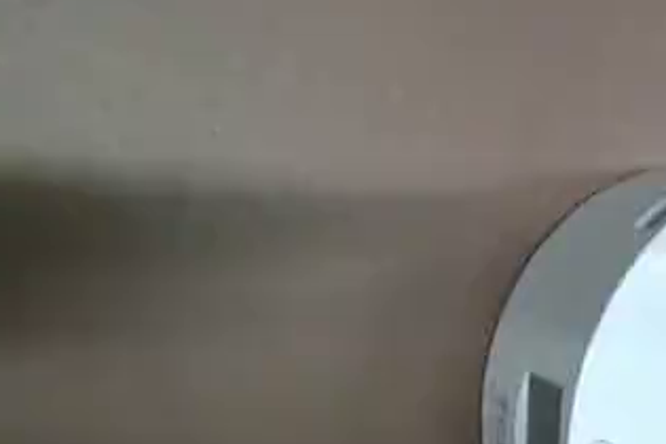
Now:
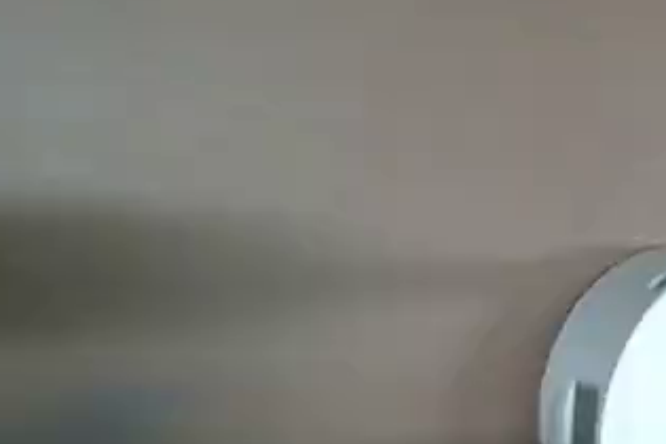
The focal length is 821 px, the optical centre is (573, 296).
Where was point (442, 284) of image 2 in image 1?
[310, 233]
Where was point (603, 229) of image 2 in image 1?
[569, 145]
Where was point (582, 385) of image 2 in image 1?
[539, 382]
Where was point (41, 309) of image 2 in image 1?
out of view
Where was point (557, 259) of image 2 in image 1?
[498, 190]
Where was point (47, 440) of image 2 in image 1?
out of view
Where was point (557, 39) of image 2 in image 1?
out of view
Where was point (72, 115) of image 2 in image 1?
out of view
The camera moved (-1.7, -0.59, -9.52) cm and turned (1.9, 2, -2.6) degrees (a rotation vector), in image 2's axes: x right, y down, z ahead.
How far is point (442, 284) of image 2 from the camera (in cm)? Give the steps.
In image 1: (310, 233)
Lens distortion: small
With the camera's turn undone = (310, 233) rotated by (-1.9, -2, 2.6) degrees = (281, 247)
Disparity in x = 281 − 442 = -161 px
Pixels from centre = 281 − 573 = -292 px
Depth = (focal length × move right − pixels from centre × move ahead) / disparity = (821 × (-1.7) − (-292) × (-9.52)) / (-161) = (-1395.7 − 2779.84) / (-161) = -4175.54 / (-161) = 25.9 cm
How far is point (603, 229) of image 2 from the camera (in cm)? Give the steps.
In image 1: (569, 145)
Lens distortion: small
With the camera's turn undone = (569, 145) rotated by (-1.9, -2, 2.6) degrees = (547, 172)
Disparity in y = 172 − 229 = -57 px
Pixels from centre = 172 − 296 = -124 px
Depth = (focal length × move down − pixels from centre × move ahead) / disparity = (821 × (-0.59) − (-124) × (-9.52)) / (-57) = (-484.39 − 1180.48) / (-57) = -1664.87 / (-57) = 29.2 cm
